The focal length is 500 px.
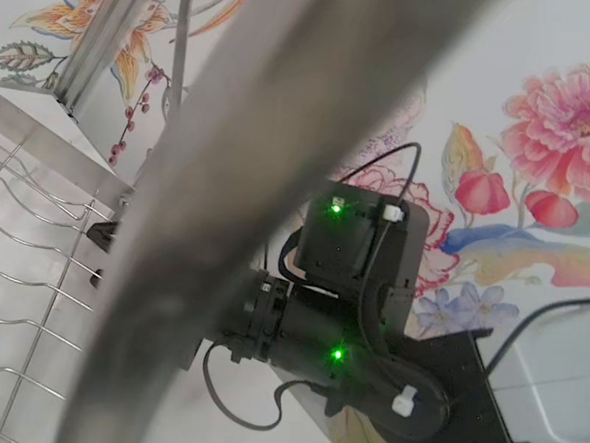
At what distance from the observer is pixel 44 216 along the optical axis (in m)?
0.420

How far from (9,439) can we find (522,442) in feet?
0.879

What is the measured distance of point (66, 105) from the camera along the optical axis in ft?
2.196

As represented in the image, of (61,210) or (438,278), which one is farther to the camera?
(438,278)

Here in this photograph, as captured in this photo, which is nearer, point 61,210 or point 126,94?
point 61,210

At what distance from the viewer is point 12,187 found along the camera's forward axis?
16.24 inches

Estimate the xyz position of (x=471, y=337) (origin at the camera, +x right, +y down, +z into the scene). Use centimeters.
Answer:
(8.4, 5.6, 30.5)

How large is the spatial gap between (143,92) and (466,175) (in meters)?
0.391

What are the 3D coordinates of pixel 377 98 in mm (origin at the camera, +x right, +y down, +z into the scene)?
(12, -18, 88)

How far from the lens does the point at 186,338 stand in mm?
110

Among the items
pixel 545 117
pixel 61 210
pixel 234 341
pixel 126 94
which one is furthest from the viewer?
pixel 126 94

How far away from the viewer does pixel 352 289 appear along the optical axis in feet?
1.099

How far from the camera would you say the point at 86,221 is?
1.541ft

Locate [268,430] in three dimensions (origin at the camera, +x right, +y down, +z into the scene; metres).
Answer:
(-0.028, 0.175, 0.466)

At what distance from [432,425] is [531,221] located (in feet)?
1.009

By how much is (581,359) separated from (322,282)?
4.90 inches

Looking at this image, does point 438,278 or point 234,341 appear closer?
point 234,341

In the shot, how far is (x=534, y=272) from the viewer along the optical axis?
55.6 centimetres

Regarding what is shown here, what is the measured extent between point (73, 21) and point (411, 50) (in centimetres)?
65.4

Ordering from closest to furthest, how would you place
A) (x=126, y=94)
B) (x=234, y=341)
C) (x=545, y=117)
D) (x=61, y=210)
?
1. (x=234, y=341)
2. (x=61, y=210)
3. (x=545, y=117)
4. (x=126, y=94)

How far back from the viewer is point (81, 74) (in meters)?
0.665

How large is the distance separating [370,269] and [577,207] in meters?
0.286

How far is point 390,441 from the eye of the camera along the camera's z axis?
308mm
